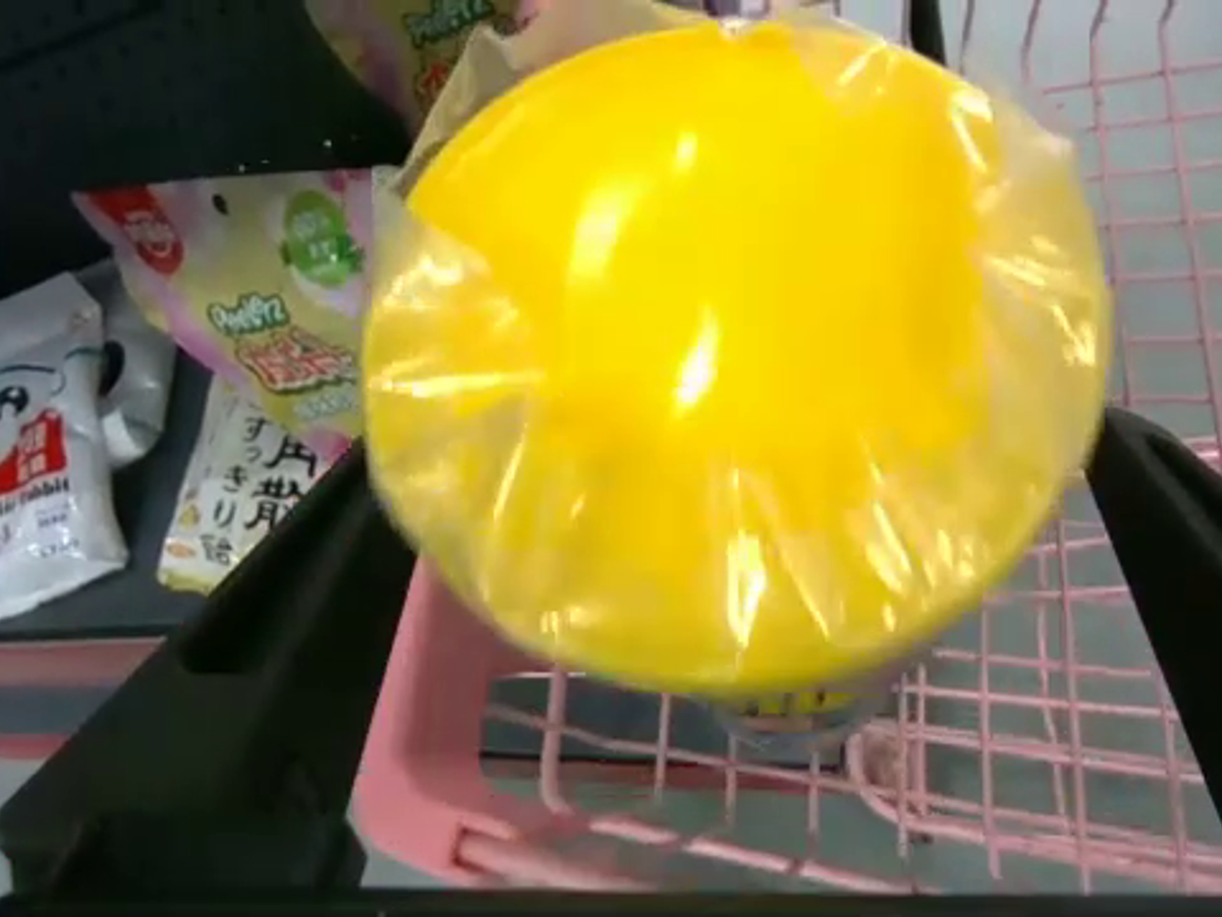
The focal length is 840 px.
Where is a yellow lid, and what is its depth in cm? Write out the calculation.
Location: (739, 314)
Edges: (365, 359), (1106, 359)
Span in pixels = 1106 - 365 = 741 px
Actual span ~ 7.0 cm
Depth = focal length * actual span / span in pixels = 840 * 7.0 / 741 = 7.9 cm
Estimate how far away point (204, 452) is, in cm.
50.9
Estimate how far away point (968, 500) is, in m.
0.07
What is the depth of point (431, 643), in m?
0.18
